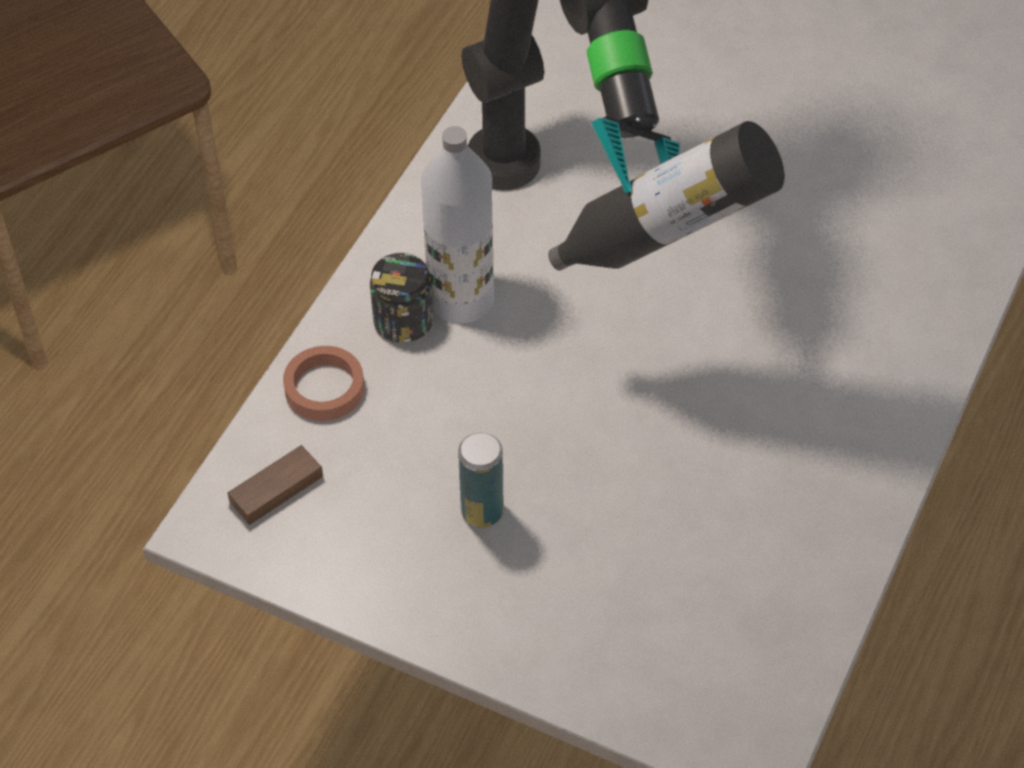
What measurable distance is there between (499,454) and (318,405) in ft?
0.971

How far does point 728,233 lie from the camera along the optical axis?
2.769 meters

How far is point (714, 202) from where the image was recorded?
2308 mm

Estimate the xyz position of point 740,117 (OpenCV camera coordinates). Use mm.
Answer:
(325, -379, 2898)

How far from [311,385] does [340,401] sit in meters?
0.064

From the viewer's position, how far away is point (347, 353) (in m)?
2.620

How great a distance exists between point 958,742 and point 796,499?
0.803 meters

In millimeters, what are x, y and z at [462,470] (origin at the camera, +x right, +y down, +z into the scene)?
(-58, 102, 2405)

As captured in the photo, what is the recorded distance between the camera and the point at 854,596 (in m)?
2.429

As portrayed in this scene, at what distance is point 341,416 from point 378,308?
0.148 metres

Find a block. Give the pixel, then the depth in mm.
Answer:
(275, 484), 2501 mm

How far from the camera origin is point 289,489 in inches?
98.44

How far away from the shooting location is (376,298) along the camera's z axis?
8.538ft

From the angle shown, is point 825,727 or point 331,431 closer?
point 825,727

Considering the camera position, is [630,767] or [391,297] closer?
[630,767]

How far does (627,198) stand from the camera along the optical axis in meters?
2.367

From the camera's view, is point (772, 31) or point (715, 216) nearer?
point (715, 216)

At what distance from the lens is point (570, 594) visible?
2.432 meters
